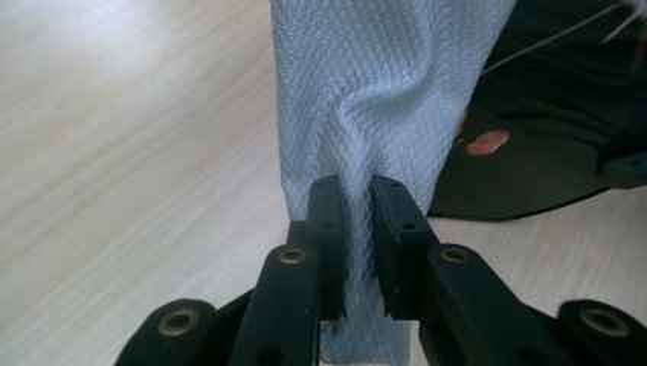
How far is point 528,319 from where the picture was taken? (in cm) 5.2 cm or so.
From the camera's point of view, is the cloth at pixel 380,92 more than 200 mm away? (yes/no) no
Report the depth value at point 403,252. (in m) It's roughly 0.074 m from the lens.
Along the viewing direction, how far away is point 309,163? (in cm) It's roughly 12.1 cm from the lens.
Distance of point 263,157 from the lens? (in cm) The depth is 23.5 cm.
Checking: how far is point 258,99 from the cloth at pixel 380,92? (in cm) Straight line: 16.5 cm.
